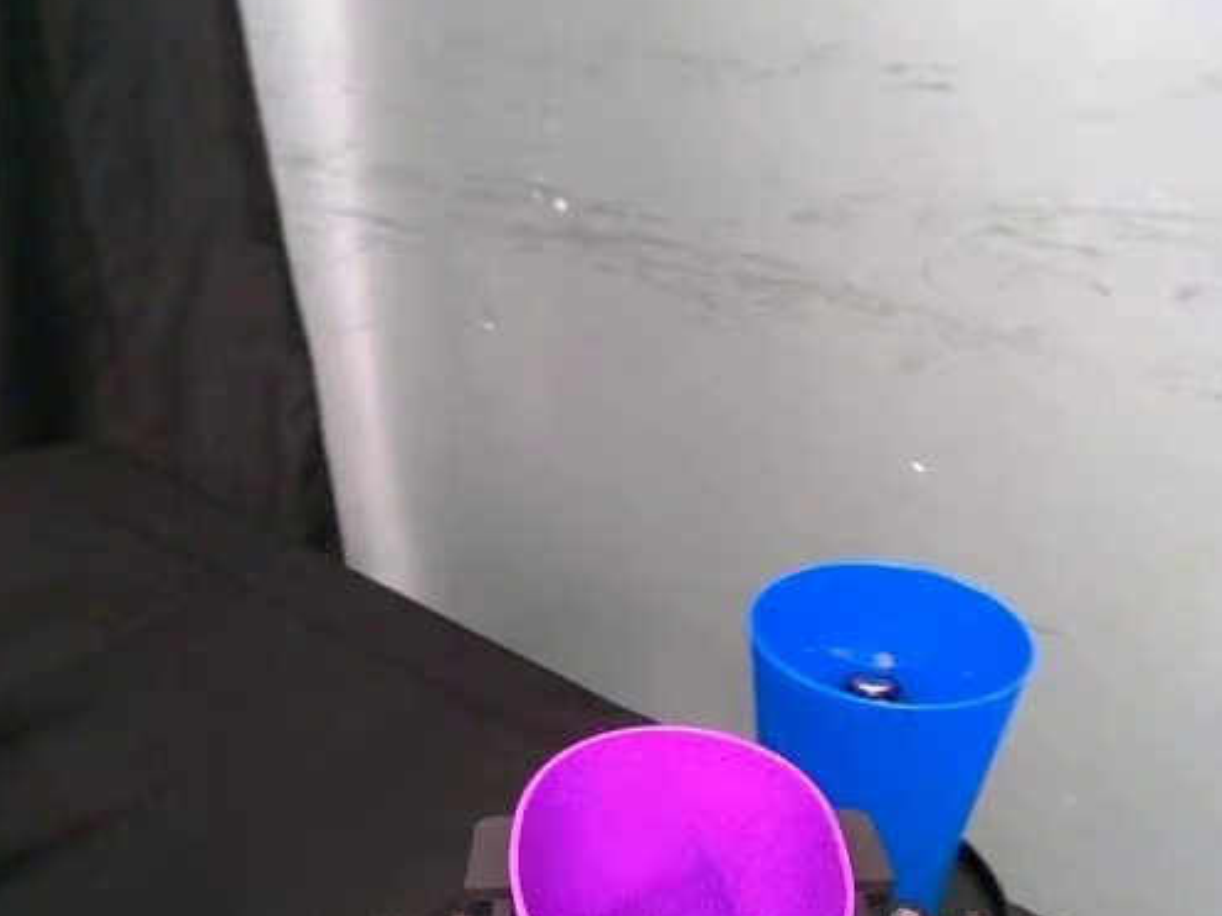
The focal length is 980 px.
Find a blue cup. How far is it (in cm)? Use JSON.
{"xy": [907, 638], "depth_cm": 25.0}
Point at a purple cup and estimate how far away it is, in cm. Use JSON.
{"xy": [682, 880], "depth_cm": 17.1}
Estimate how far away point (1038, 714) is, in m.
0.66
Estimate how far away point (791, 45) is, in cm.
60.5
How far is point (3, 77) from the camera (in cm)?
69.3
